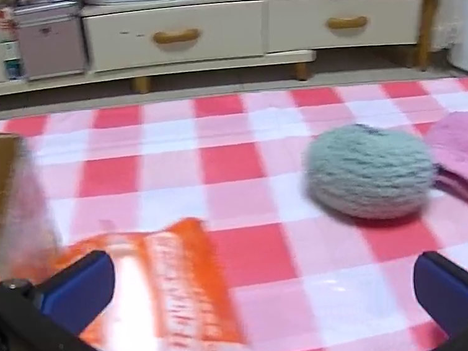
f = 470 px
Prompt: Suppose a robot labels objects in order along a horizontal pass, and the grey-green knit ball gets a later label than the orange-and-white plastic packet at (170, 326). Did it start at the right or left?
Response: Left

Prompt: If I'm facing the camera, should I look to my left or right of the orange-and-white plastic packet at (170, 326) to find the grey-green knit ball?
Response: Left

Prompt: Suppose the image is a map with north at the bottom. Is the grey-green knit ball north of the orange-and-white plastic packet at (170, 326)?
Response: No

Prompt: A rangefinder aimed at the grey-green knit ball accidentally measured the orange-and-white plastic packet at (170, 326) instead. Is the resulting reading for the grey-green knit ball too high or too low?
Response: Too low

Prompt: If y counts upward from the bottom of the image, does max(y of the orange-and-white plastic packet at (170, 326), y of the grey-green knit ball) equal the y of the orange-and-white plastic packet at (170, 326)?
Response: No

